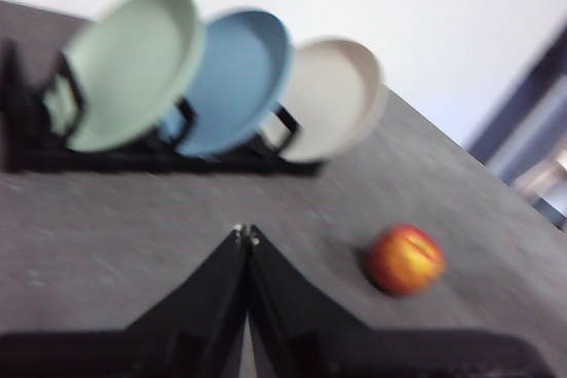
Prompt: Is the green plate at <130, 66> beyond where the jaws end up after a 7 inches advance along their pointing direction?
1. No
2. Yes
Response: 2

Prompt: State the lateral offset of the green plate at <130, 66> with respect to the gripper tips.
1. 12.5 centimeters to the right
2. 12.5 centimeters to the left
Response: 2

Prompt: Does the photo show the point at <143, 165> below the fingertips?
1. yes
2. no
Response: 2

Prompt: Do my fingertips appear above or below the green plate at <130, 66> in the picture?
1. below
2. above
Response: 1

